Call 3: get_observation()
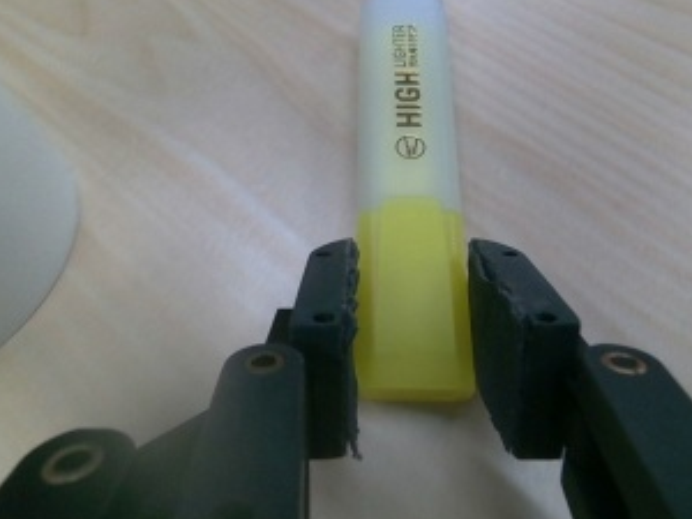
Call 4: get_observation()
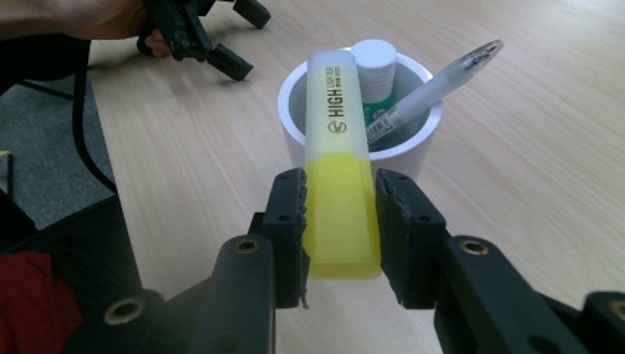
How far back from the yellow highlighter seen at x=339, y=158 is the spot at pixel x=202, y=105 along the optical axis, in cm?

20 centimetres.

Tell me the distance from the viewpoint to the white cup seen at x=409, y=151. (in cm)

15 centimetres.

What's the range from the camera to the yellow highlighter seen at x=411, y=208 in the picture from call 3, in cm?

10 centimetres.

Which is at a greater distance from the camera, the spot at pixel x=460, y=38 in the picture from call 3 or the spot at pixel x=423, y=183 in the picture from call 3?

The spot at pixel x=460, y=38 in the picture from call 3.

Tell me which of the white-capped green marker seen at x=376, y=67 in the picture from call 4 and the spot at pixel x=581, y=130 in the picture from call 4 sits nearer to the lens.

The white-capped green marker seen at x=376, y=67 in the picture from call 4.

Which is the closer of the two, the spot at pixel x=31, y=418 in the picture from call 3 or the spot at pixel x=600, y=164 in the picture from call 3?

The spot at pixel x=31, y=418 in the picture from call 3.

